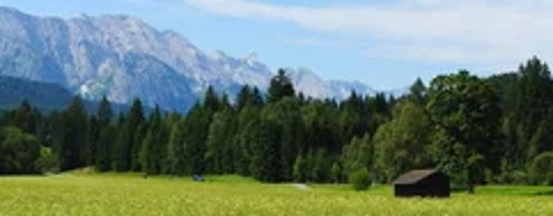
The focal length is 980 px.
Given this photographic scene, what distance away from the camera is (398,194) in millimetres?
79629

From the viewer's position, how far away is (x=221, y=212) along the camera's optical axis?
4108 cm

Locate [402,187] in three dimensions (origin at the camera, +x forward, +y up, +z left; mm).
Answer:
(79491, -6237, -9754)

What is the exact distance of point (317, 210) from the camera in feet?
145

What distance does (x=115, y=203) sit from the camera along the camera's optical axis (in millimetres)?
51134

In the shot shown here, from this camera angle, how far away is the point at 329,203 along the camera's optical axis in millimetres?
52967

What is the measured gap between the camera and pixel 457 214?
4195cm

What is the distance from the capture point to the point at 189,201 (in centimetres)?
5507

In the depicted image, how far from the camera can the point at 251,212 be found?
41.1 meters

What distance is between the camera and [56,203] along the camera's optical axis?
5014 centimetres
